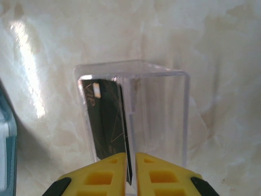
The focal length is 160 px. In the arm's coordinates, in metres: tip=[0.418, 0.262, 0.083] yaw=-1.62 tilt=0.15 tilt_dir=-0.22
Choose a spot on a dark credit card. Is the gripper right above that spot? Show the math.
Dark credit card: at (104, 118)
Spot straight below the gripper: (130, 140)
Error right in the picture ≈ -0.021 m
Error up in the picture ≈ 0.011 m
Picture right, in the arm's axes = (cos(yaw), sin(yaw)) = (cos(-1.62), sin(-1.62)) = (-0.049, -0.999)
Picture up, in the arm's axes = (-sin(yaw), cos(yaw)) = (0.999, -0.049)
Move = error right × picture right + error up × picture up = -0.021 × (-0.049, -0.999) + 0.011 × (0.999, -0.049) = (0.012, 0.020) m
New position = tip + move = (0.418, 0.262) + (0.012, 0.020) = (0.430, 0.282) m
Distance to move = √(0.012² + 0.020²) = 0.023 m
Lined up (within 0.02 m)? 0.023 ≥ 0.02, so no
